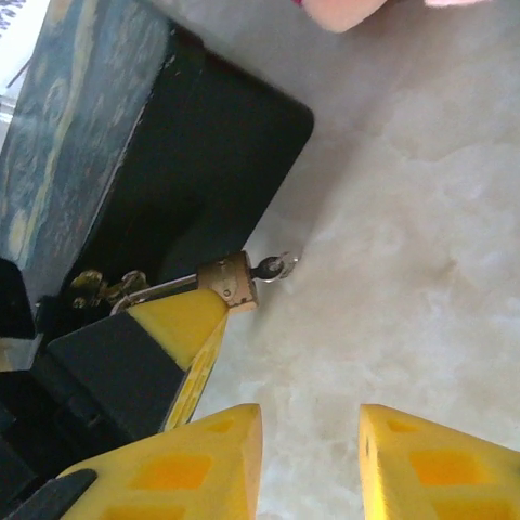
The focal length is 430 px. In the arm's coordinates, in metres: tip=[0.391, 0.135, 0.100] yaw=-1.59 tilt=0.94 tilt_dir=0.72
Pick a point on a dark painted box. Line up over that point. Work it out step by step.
Dark painted box: at (91, 163)
Going straight down, the gripper lands at: (468, 387)
Gap right in the picture: about -0.124 m
Gap up in the picture: about 0.096 m
Picture right, in the arm's axes = (cos(yaw), sin(yaw)) = (cos(-1.59), sin(-1.59)) = (-0.019, -1.000)
Picture up, in the arm's axes = (-sin(yaw), cos(yaw)) = (1.000, -0.019)
Move = gap right * picture right + gap up * picture up = -0.124 * (-0.019, -1.000) + 0.096 * (1.000, -0.019) = (0.098, 0.122) m
New position = tip + move = (0.391, 0.135) + (0.098, 0.122) = (0.489, 0.257) m
Distance to move = sqrt(0.098^2 + 0.122^2) = 0.156 m
Lined up already (within 0.02 m)? 0.156 >= 0.02, so no
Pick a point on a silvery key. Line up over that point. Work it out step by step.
Silvery key: at (277, 263)
Going straight down, the gripper lands at: (468, 387)
Gap right in the picture: about -0.087 m
Gap up in the picture: about 0.055 m
Picture right, in the arm's axes = (cos(yaw), sin(yaw)) = (cos(-1.59), sin(-1.59)) = (-0.019, -1.000)
Picture up, in the arm's axes = (-sin(yaw), cos(yaw)) = (1.000, -0.019)
Move = gap right * picture right + gap up * picture up = -0.087 * (-0.019, -1.000) + 0.055 * (1.000, -0.019) = (0.057, 0.086) m
New position = tip + move = (0.391, 0.135) + (0.057, 0.086) = (0.448, 0.221) m
Distance to move = sqrt(0.057^2 + 0.086^2) = 0.103 m
Lined up already (within 0.02 m)? 0.103 >= 0.02, so no
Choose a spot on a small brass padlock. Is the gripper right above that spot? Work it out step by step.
Small brass padlock: at (231, 280)
Going straight down, the gripper lands at: (468, 387)
Gap right in the picture: about -0.094 m
Gap up in the picture: about 0.045 m
Picture right, in the arm's axes = (cos(yaw), sin(yaw)) = (cos(-1.59), sin(-1.59)) = (-0.019, -1.000)
Picture up, in the arm's axes = (-sin(yaw), cos(yaw)) = (1.000, -0.019)
Move = gap right * picture right + gap up * picture up = -0.094 * (-0.019, -1.000) + 0.045 * (1.000, -0.019) = (0.047, 0.093) m
New position = tip + move = (0.391, 0.135) + (0.047, 0.093) = (0.438, 0.228) m
Distance to move = sqrt(0.047^2 + 0.093^2) = 0.104 m
Lined up (within 0.02 m)? 0.104 >= 0.02, so no
